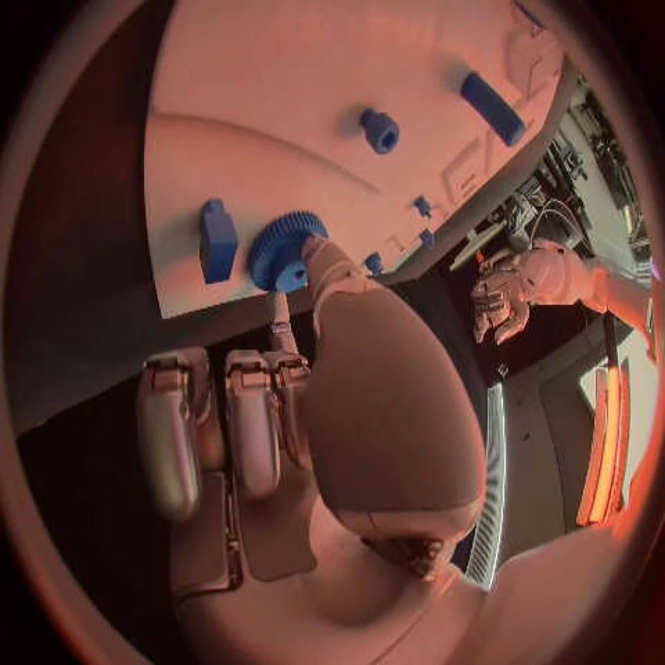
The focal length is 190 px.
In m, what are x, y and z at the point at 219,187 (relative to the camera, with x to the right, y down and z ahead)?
(-0.049, -0.053, 0.067)

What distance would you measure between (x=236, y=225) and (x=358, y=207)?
0.316 feet

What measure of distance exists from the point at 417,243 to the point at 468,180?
141mm

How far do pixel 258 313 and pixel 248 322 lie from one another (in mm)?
16

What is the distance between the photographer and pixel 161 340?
0.423 ft

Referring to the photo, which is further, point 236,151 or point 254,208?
point 254,208

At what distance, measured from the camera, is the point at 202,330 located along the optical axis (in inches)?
6.55

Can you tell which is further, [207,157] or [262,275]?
[262,275]

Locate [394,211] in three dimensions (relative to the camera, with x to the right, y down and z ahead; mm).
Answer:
(70, -101, 172)

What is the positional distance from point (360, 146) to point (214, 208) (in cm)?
7.7

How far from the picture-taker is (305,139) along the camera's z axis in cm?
6.2

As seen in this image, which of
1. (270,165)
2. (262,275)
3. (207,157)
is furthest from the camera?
(262,275)

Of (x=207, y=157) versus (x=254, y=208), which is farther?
(x=254, y=208)

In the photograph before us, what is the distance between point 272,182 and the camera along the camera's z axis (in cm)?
8.2

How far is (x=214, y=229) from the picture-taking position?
0.067 meters

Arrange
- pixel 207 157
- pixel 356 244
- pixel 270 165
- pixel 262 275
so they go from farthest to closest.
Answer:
1. pixel 356 244
2. pixel 262 275
3. pixel 270 165
4. pixel 207 157

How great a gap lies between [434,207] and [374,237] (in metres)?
0.104

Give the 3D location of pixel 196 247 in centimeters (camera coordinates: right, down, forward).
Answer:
(-7.3, -3.8, 8.5)

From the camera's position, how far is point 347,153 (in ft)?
0.257

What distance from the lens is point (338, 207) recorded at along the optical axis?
0.128 metres

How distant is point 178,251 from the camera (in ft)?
0.255

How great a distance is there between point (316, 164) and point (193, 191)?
0.209 ft

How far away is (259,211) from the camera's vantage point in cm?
9.4
